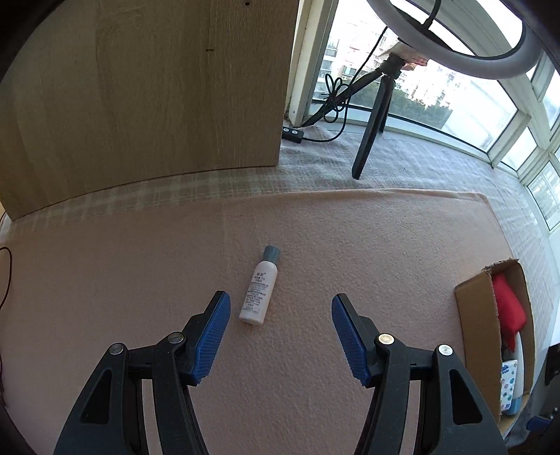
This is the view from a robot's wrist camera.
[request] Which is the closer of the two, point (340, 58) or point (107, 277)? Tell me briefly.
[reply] Closer: point (107, 277)
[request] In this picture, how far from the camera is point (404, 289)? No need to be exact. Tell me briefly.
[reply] About 8 inches from the camera.
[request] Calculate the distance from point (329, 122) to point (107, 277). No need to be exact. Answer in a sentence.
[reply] I get 17 inches.
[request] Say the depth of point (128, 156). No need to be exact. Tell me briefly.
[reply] Close to 8 inches.
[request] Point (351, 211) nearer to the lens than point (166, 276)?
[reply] No
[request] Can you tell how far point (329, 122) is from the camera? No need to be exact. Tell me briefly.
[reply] Roughly 14 inches from the viewpoint.
